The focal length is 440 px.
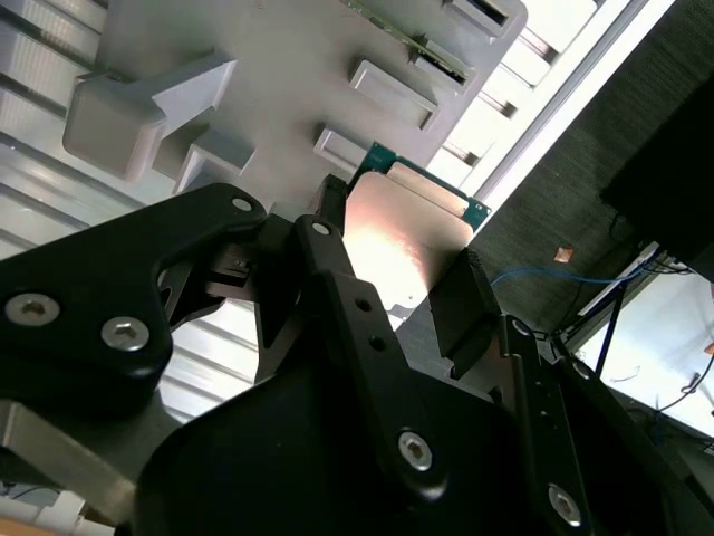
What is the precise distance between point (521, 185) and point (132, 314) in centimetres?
124.5

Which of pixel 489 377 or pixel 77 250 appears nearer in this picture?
pixel 77 250

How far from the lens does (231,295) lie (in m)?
0.109

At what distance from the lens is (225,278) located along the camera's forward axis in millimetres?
107

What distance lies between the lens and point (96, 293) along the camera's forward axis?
6.8cm

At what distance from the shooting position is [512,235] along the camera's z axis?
127.0 cm

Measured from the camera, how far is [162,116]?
0.164 m

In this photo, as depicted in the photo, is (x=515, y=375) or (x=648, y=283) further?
(x=648, y=283)

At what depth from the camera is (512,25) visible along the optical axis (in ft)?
0.851

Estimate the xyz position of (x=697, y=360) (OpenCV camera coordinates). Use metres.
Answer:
(1.055, 0.291, 1.347)

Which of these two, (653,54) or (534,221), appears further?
(534,221)

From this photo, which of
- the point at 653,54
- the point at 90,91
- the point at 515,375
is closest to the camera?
the point at 515,375

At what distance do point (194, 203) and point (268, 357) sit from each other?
0.129ft

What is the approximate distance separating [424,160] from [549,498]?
26.1 centimetres

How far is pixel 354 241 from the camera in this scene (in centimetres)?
14.6

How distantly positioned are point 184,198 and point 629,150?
4.292 ft

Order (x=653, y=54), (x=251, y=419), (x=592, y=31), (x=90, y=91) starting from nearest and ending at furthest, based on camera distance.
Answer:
(x=251, y=419), (x=90, y=91), (x=592, y=31), (x=653, y=54)

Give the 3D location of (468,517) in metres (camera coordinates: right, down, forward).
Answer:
(0.017, 0.037, 0.065)

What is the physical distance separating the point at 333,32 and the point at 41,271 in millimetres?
245

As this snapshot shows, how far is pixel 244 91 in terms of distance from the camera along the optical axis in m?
0.282

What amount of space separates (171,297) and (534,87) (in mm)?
279

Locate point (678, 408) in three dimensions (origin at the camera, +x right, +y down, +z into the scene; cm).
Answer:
(108.3, 47.8, 146.4)

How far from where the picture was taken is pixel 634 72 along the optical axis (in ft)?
3.400
